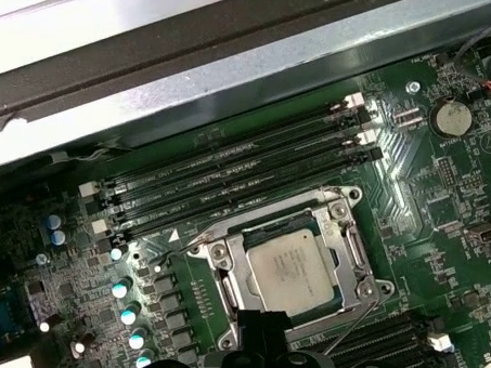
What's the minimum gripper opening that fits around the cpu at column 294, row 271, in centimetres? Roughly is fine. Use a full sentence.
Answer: The cpu at column 294, row 271 measures 4 centimetres across.
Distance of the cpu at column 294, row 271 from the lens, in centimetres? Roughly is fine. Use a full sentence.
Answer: The camera is separated from the cpu at column 294, row 271 by 23 centimetres.
